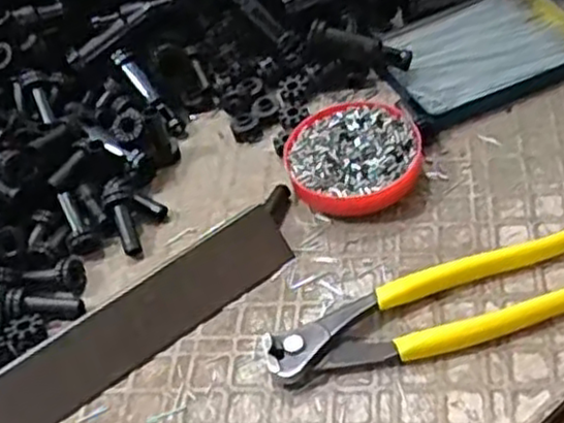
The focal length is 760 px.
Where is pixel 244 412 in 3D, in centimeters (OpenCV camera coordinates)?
(-1.8, 9.5, 35.7)

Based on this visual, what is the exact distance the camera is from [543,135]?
45.4cm

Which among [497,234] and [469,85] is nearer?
[497,234]

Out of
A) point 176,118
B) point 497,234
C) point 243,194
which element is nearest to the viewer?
point 497,234

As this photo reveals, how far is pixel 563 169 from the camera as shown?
1.413 ft

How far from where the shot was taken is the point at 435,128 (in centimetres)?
46.4

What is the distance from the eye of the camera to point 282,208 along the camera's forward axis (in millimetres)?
446

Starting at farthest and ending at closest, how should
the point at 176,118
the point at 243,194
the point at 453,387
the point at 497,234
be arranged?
the point at 176,118
the point at 243,194
the point at 497,234
the point at 453,387

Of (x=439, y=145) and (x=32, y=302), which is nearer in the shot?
(x=32, y=302)

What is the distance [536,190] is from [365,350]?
14.1 cm

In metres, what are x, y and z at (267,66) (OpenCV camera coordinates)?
(-0.010, -0.099, 0.526)

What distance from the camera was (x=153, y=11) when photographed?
538 mm

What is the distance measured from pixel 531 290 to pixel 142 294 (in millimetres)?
197

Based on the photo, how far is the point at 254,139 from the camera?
49.5cm

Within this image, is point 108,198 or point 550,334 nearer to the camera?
point 550,334

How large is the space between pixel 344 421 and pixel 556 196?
0.177m

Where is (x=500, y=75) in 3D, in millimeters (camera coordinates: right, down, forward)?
(141, -88, 489)

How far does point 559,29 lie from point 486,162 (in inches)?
5.72

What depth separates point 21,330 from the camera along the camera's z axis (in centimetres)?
40.2

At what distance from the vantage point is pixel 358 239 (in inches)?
16.53

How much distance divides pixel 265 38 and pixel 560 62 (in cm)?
19.9

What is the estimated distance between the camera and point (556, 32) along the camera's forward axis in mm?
522

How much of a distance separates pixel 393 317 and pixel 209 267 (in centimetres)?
10.0
